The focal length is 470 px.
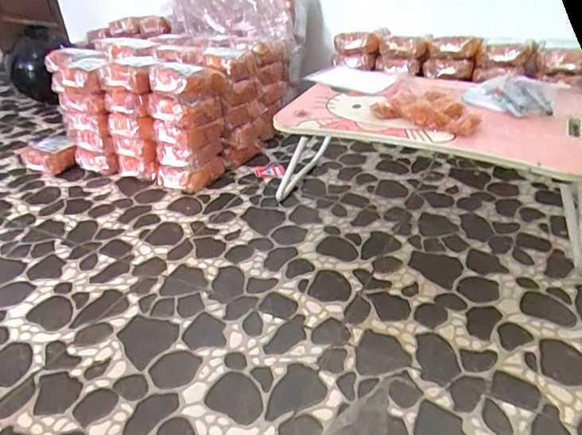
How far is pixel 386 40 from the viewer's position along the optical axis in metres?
1.181

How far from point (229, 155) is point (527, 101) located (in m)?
0.674

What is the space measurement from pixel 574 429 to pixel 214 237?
0.701m

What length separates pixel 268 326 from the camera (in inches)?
31.39

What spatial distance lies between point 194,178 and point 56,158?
0.352 m

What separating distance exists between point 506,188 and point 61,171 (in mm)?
1067

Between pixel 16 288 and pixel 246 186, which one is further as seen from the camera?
pixel 246 186

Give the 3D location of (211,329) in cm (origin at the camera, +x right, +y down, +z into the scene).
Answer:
(-13.7, 19.3, 80.1)

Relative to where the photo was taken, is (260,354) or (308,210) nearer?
(260,354)

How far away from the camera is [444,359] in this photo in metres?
0.727

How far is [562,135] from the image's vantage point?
0.788m

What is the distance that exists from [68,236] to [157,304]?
30.1 centimetres

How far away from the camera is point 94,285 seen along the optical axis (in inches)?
34.68

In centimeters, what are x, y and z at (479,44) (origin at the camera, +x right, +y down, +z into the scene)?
(44.9, -41.3, 111.3)

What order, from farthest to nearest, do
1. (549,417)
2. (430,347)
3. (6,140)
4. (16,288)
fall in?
(6,140)
(16,288)
(430,347)
(549,417)

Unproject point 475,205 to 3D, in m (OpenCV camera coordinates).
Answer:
(0.409, -0.027, 1.030)

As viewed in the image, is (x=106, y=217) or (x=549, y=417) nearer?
(x=549, y=417)

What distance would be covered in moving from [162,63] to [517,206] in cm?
84.1

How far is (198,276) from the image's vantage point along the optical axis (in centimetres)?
90.0

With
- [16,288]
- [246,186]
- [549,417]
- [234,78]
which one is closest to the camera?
[549,417]

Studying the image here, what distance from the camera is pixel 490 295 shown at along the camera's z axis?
2.718 feet

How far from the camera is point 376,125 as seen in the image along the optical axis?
33.31 inches

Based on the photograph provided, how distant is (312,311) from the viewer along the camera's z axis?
0.821 m
